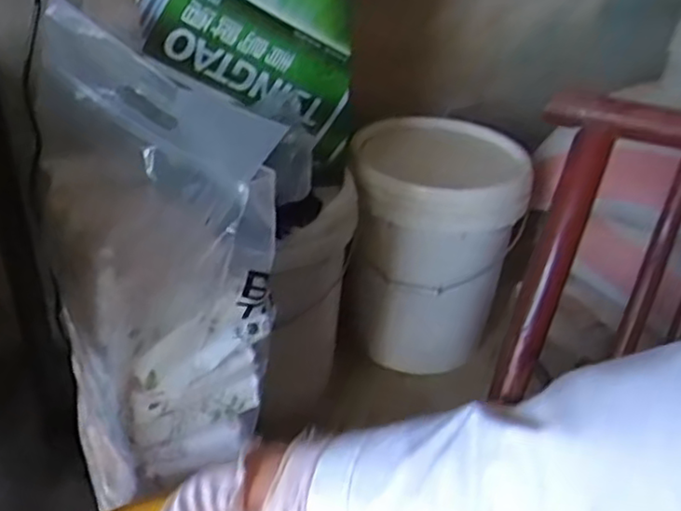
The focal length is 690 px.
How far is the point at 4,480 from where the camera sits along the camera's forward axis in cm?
93.1

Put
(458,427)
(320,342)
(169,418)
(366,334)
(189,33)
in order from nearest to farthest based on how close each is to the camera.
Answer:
(458,427)
(169,418)
(189,33)
(320,342)
(366,334)

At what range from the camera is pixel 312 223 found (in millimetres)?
945

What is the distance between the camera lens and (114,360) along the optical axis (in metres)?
0.697

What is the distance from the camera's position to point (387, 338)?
4.070ft

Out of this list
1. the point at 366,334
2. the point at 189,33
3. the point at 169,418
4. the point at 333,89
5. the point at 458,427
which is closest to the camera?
the point at 458,427

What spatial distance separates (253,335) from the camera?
0.691 metres

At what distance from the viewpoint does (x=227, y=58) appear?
0.909m

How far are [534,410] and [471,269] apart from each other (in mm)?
899

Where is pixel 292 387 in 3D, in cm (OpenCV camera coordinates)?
(-7.6, 20.8, 108.5)

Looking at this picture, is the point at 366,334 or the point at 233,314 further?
the point at 366,334

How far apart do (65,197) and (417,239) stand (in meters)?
0.538

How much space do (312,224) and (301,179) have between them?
0.066 meters

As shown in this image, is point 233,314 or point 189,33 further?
point 189,33

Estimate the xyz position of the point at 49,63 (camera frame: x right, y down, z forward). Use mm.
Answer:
(-310, -204, 735)

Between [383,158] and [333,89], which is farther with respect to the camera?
[383,158]

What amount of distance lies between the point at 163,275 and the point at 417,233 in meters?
0.501

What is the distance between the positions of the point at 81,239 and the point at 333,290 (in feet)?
1.435

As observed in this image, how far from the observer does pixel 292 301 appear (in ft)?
3.299

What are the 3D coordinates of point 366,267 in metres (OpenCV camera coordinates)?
(0.045, 0.020, 1.177)

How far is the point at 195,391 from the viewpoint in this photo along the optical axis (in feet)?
2.247

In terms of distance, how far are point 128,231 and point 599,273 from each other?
74.1cm

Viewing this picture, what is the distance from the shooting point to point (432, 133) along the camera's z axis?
1.281m
